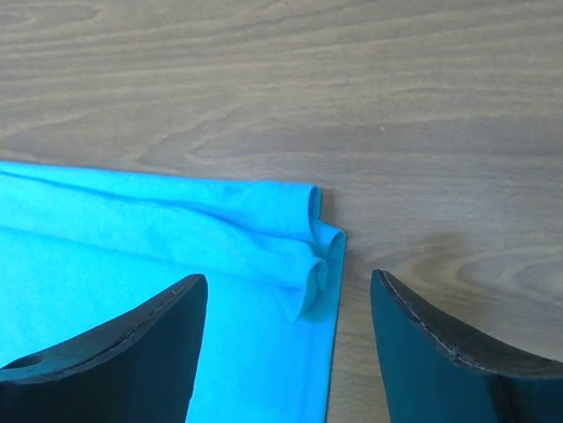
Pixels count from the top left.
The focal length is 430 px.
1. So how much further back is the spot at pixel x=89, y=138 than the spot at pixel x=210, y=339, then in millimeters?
51
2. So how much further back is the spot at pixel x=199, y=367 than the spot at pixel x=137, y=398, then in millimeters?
162
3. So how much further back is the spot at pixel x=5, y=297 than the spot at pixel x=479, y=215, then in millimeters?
100
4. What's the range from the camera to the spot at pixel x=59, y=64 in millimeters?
318
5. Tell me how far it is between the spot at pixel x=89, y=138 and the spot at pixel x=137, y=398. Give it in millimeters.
252
